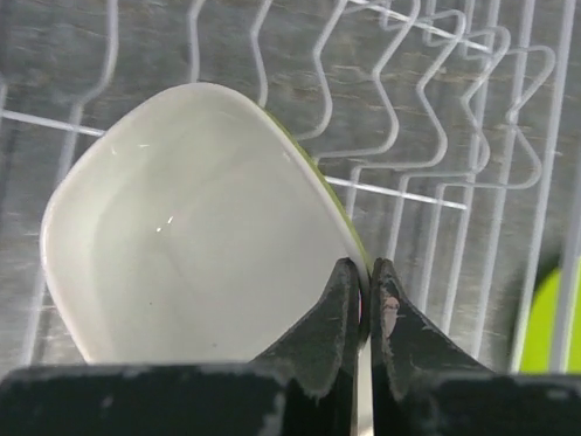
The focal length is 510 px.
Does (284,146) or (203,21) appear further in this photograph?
(203,21)

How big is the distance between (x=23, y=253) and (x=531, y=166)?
33.5 centimetres

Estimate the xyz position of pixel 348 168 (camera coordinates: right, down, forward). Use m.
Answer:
(0.039, -0.032, 0.325)

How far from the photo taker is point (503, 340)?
0.37 m

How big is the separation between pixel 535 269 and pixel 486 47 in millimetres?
175

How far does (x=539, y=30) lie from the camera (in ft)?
1.19

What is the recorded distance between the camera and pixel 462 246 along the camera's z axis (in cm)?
35.4

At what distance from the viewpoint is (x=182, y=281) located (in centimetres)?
19.4

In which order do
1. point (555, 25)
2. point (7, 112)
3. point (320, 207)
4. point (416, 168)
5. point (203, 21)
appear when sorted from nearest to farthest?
point (320, 207), point (7, 112), point (203, 21), point (416, 168), point (555, 25)

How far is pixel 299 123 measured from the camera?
315mm

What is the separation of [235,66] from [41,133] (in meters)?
0.11

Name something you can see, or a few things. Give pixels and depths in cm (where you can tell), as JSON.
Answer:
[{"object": "white wire dish rack", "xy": [419, 75]}, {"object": "bowl", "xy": [189, 220], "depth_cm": 19.4}]

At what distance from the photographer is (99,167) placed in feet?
0.62

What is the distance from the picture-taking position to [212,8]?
296mm

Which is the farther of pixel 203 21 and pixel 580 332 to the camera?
pixel 580 332

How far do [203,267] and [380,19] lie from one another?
0.716ft

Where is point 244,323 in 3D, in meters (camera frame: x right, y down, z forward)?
(-0.015, 0.037, 0.183)

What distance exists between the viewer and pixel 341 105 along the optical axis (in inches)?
12.64
